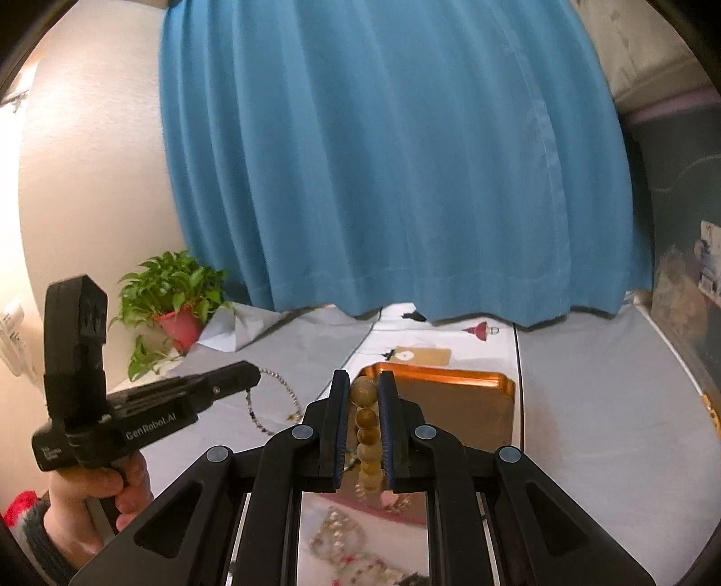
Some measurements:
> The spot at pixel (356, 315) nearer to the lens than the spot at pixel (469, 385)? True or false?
false
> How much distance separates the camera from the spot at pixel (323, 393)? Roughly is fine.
approx. 46 cm
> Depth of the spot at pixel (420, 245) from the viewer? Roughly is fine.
approx. 52 cm
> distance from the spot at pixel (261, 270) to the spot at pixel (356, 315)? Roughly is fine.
approx. 31 cm
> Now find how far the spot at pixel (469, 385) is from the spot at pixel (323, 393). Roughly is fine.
approx. 24 cm
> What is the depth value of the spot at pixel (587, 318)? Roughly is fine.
approx. 45 cm
